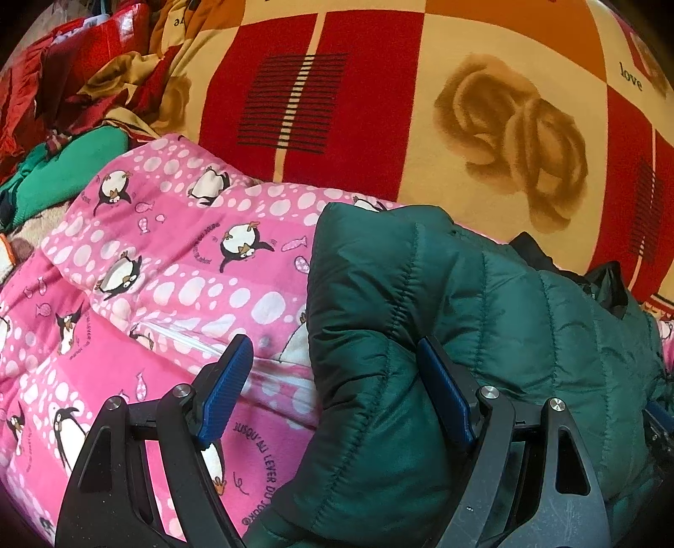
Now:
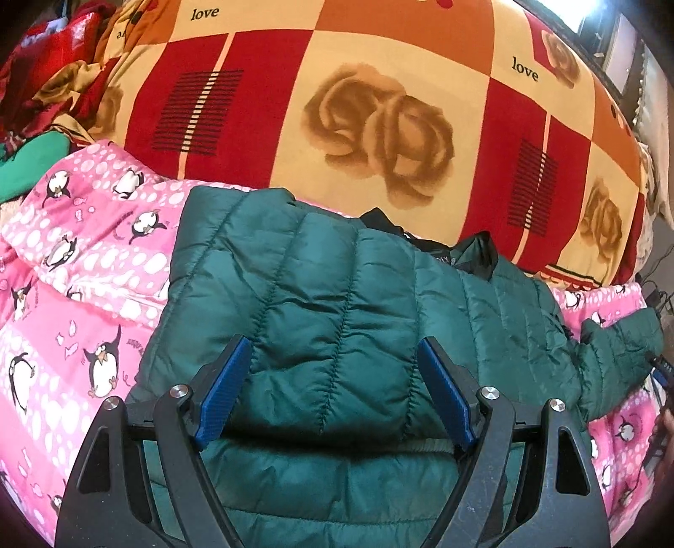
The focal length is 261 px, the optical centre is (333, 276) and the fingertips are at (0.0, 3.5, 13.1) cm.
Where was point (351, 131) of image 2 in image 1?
[492, 136]
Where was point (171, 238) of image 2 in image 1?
[286, 268]
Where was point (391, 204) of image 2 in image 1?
[534, 226]
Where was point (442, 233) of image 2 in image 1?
[576, 261]
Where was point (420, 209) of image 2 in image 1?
[559, 234]
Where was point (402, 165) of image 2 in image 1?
[544, 181]
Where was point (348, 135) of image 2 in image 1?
[489, 141]
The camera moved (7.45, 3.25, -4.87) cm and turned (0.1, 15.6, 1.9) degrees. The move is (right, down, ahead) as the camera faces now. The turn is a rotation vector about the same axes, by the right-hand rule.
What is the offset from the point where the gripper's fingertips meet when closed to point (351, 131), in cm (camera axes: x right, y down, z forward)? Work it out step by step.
Match in image 1: (492, 136)
Lens distortion: too large to triangulate
Depth: about 28.6 cm
Right of the camera: about 2.2 cm
Down from the camera: about -18.0 cm
Offset = (right, down, depth) - fingertips = (2.2, -18.0, 28.6) - (0.0, 3.5, 13.1) = (2.2, -21.5, 15.5) cm
If I closed now, would that point be between the fingertips? no
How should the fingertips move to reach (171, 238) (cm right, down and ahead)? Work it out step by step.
Match in image 1: (286, 268)
Lens distortion: too large to triangulate
Depth: about 21.5 cm
Right of the camera: about -15.8 cm
Down from the camera: about -3.7 cm
Offset = (right, down, depth) - fingertips = (-15.8, -3.7, 21.5) - (0.0, 3.5, 13.1) = (-15.8, -7.2, 8.4) cm
If I closed now, would that point be between the fingertips? no
